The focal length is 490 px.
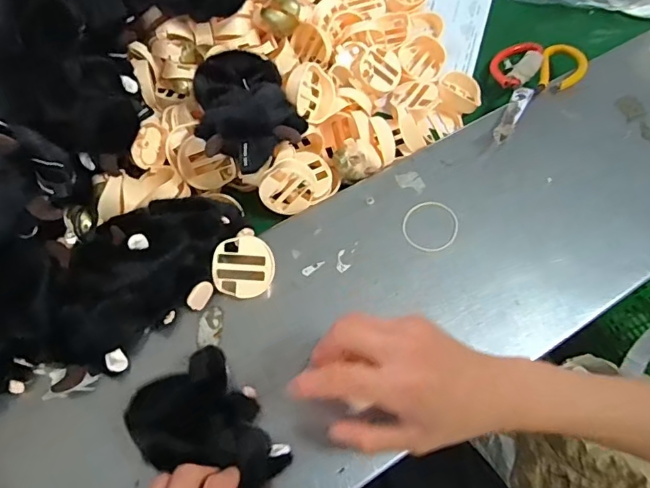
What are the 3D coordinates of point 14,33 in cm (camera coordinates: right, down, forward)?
(-23.1, -15.6, 36.5)

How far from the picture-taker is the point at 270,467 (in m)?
0.362

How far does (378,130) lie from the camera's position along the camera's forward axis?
0.513 meters

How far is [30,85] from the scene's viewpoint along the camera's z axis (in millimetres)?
368

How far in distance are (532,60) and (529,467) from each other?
0.583 meters

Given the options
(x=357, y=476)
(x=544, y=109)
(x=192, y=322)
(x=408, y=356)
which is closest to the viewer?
(x=408, y=356)

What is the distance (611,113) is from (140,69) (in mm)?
538

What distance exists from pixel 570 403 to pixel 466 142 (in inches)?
11.39

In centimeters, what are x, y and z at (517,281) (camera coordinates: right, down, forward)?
(18.7, 3.6, 47.7)

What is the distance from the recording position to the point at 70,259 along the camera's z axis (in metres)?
0.405

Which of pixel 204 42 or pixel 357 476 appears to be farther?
pixel 204 42

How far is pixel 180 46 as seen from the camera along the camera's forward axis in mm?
536

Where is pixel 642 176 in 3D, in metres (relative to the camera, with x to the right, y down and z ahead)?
(0.344, -0.073, 0.533)

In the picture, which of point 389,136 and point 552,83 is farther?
point 552,83

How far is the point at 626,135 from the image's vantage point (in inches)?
21.93

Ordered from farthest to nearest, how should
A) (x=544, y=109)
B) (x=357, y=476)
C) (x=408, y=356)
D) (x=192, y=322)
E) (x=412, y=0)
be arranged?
1. (x=412, y=0)
2. (x=544, y=109)
3. (x=192, y=322)
4. (x=357, y=476)
5. (x=408, y=356)

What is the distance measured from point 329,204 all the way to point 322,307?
0.359 feet

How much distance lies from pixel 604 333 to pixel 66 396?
85.0cm

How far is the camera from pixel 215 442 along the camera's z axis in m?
0.364

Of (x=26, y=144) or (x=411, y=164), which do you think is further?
(x=411, y=164)

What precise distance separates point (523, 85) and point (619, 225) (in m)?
0.194

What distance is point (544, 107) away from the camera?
556 mm

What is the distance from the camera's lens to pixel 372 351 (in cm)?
33.0
